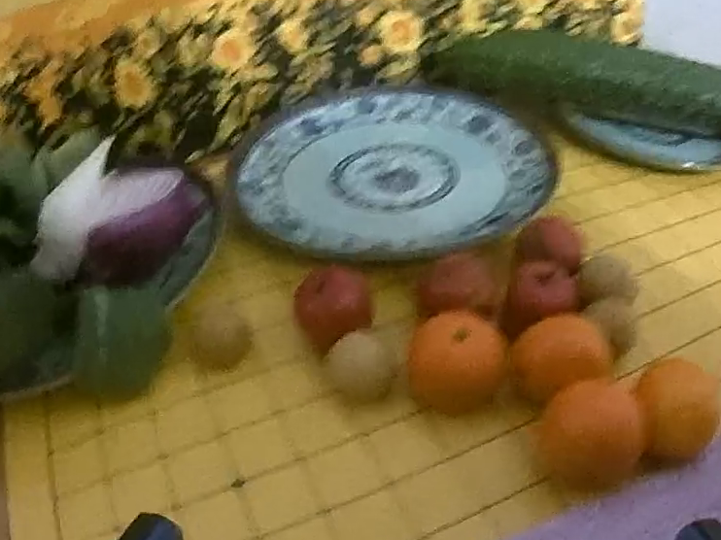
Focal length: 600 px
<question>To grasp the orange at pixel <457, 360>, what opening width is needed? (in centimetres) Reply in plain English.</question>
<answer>The orange at pixel <457, 360> measures 3.4 centimetres across.</answer>
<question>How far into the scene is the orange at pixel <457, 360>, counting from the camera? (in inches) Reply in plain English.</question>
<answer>The camera sees the orange at pixel <457, 360> at a depth of 7.8 inches.</answer>
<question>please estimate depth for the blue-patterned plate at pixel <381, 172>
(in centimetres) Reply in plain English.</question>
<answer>The estimated depth of the blue-patterned plate at pixel <381, 172> from the camera is 31.7 centimetres.</answer>
